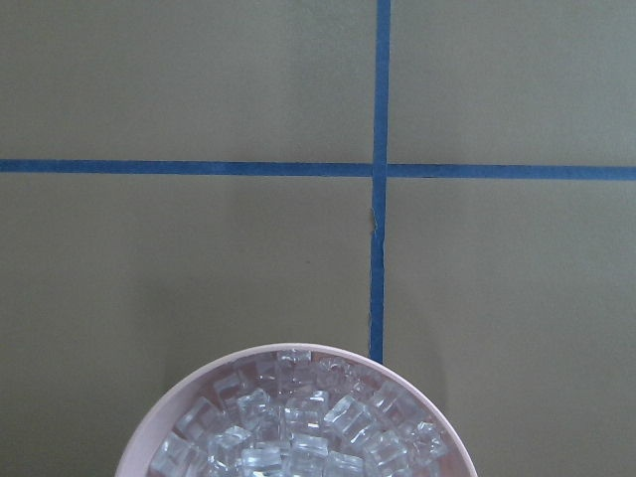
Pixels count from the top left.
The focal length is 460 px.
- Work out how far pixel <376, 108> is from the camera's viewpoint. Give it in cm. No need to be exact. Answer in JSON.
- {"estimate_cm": 34}
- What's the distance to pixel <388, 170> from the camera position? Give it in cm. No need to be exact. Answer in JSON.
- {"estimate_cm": 34}
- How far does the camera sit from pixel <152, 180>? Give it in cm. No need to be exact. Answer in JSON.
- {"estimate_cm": 35}
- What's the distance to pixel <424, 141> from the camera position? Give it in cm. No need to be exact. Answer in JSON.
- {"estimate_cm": 34}
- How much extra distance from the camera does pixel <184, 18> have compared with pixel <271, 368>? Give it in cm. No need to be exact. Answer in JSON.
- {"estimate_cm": 6}
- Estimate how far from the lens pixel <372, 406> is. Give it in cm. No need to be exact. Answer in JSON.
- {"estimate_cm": 27}
